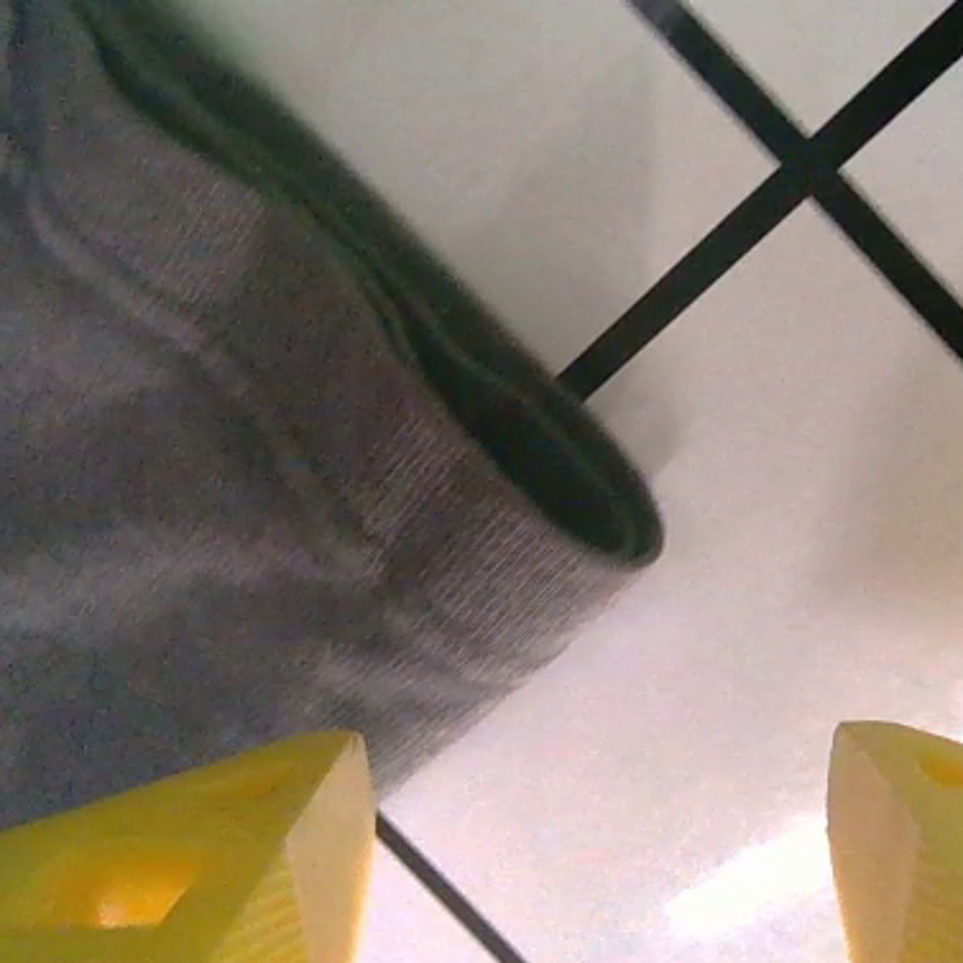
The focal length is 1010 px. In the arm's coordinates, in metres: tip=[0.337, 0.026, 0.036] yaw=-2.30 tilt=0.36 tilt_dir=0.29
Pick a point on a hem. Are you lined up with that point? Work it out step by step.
Hem: at (445, 519)
Where the gripper would land: (664, 648)
Gap right in the picture ≈ -0.023 m
Gap up in the picture ≈ 0.015 m
Picture right, in the arm's axes = (cos(yaw), sin(yaw)) = (cos(-2.30), sin(-2.30)) = (-0.666, -0.746)
Picture up, in the arm's axes = (-sin(yaw), cos(yaw)) = (0.746, -0.666)
Move = gap right × picture right + gap up × picture up = -0.023 × (-0.666, -0.746) + 0.015 × (0.746, -0.666) = (0.027, 0.007) m
Target = tip + move = (0.337, 0.026) + (0.027, 0.007) = (0.364, 0.033) m
Distance to move = √(0.027² + 0.007²) = 0.028 m
Lined up (within 0.02 m)? 0.028 ≥ 0.02, so no
